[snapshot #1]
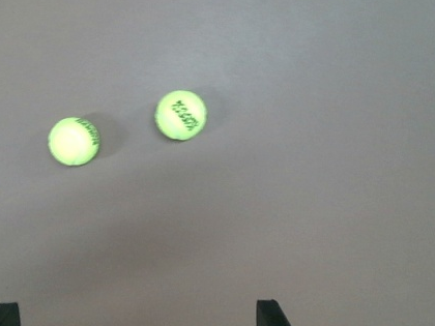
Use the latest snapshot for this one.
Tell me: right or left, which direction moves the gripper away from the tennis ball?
right
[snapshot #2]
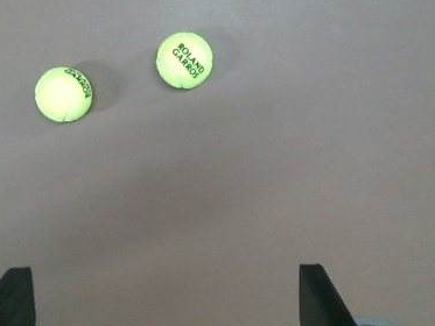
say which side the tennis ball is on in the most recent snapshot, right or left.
left
